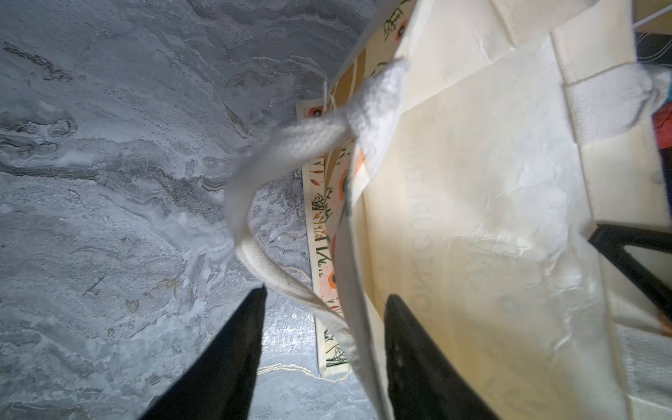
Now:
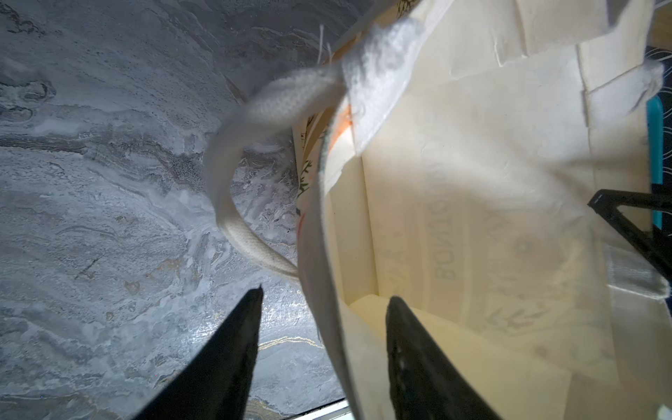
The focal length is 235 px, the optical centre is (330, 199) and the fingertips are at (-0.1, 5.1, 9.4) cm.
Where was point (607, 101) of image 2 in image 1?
[594, 103]
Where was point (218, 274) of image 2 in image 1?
[213, 295]
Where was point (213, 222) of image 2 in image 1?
[209, 243]
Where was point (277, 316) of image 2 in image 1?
[270, 341]
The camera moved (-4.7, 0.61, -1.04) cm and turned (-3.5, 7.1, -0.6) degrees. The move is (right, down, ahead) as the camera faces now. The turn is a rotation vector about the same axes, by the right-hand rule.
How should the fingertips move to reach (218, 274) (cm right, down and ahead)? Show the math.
In image 1: (213, 295)
Lens distortion: small
With the camera's turn undone = (213, 295) rotated by (3.5, -7.1, 0.6) degrees = (176, 284)
Disparity in x = 176 - 218 = -42 px
Pixels from centre = 176 - 330 = -154 px
Depth = (focal length * move right - pixels from centre * move ahead) / disparity = (235 * (-4.7) - (-154) * (-1.04)) / (-42) = (-1104.5 - 160.16) / (-42) = -1264.66 / (-42) = 30.1 cm
Right of the camera ≈ -14.3 cm
Down from the camera ≈ 9.0 cm
From the fingertips = (right, down, depth) - fingertips = (-14.3, 9.0, 30.1) - (-0.1, 5.1, 9.4) = (-14.2, 3.9, 20.7) cm
Would closing now pinch that exact spot? no
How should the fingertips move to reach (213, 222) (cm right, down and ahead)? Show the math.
In image 1: (209, 243)
Lens distortion: small
With the camera's turn undone = (209, 243) rotated by (3.5, -7.1, 0.6) degrees = (170, 230)
Disparity in x = 170 - 213 = -43 px
Pixels from centre = 170 - 330 = -160 px
Depth = (focal length * move right - pixels from centre * move ahead) / disparity = (235 * (-4.7) - (-160) * (-1.04)) / (-43) = (-1104.5 - 166.4) / (-43) = -1270.9 / (-43) = 29.6 cm
Right of the camera ≈ -14.7 cm
Down from the camera ≈ 2.7 cm
From the fingertips = (right, down, depth) - fingertips = (-14.7, 2.7, 29.6) - (-0.1, 5.1, 9.4) = (-14.6, -2.4, 20.2) cm
Would closing now pinch that exact spot? no
